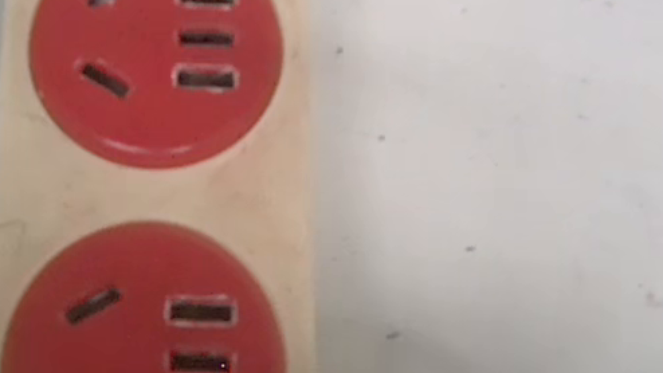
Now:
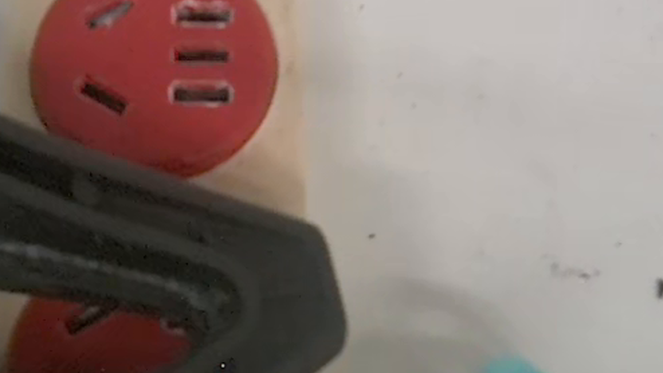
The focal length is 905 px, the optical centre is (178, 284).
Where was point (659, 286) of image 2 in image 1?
out of view
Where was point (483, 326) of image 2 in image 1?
[577, 350]
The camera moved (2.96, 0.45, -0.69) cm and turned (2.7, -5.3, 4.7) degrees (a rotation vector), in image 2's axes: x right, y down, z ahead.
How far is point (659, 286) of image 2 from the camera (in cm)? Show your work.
Match in image 1: out of view, so can't triangulate
Depth: about 14.6 cm
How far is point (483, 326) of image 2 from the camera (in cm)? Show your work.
Match in image 1: (577, 350)
Lens distortion: small
With the camera's turn undone = (577, 350) rotated by (-2.7, 5.3, -4.7) degrees = (689, 359)
Shift in x = 689 - 483 = 206 px
Pixels from centre = 689 - 178 = 511 px
Depth = (focal length * move right - pixels from centre * move ahead) / shift = (905 * 2.96 - 511 * (-0.69)) / 206 = (2678.8 - (-352.59)) / 206 = 3031.39 / 206 = 14.7 cm
